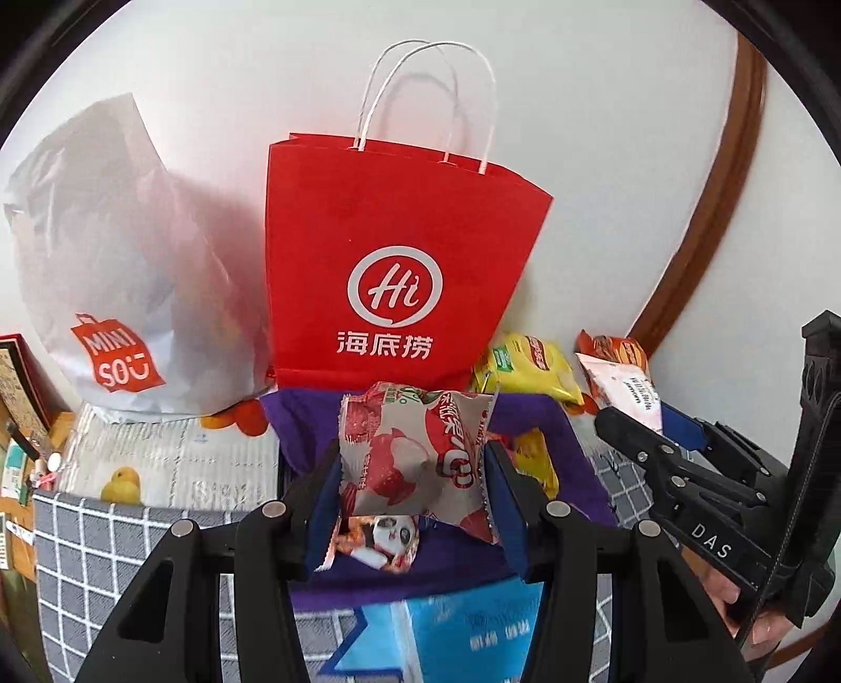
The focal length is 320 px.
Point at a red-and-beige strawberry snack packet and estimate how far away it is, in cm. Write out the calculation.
Pixel: (410, 446)
Opposite edges: (340, 450), (480, 467)
Apparent size = sqrt((480 - 340)^2 + (467 - 450)^2) = 141 px
Actual size: about 4.9 cm
Distance = focal length * actual size / apparent size = 320 * 4.9 / 141 = 11.1 cm
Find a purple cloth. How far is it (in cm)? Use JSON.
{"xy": [451, 560], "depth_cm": 25.3}
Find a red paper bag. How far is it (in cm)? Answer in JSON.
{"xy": [398, 255], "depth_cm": 25.7}
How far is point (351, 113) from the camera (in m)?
0.245
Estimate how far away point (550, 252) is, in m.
0.422
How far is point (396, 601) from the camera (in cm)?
19.7
